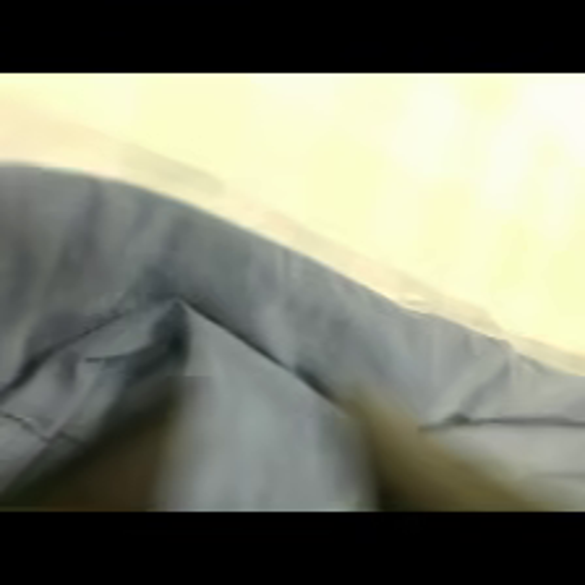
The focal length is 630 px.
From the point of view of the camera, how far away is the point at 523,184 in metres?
0.353

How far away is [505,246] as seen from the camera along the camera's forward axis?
35.7cm

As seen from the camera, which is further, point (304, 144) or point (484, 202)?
point (484, 202)

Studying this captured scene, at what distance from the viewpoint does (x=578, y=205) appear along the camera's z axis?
40.2 cm

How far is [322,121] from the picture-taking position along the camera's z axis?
24.3cm

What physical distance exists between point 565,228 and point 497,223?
8.2 centimetres

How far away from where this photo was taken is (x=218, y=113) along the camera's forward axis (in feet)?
0.696

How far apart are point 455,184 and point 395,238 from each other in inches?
1.92

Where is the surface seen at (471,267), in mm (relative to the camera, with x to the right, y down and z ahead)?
(107, -19, 339)

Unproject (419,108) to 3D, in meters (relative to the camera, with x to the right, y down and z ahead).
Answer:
(0.065, -0.086, 0.278)

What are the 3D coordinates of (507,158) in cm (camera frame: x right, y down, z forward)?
(12.6, -7.8, 33.6)

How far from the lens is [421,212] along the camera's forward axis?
29.9 cm

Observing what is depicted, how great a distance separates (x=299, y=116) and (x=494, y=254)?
0.554 ft

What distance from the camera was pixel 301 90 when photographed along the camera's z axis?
232mm

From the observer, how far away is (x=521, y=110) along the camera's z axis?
1.092 feet

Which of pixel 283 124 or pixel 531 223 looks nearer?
pixel 283 124

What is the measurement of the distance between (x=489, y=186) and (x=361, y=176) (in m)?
0.101

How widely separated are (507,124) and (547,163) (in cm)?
5.4

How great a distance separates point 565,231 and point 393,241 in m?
0.171

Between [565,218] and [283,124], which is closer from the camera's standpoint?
[283,124]

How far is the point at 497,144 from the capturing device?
0.326 m
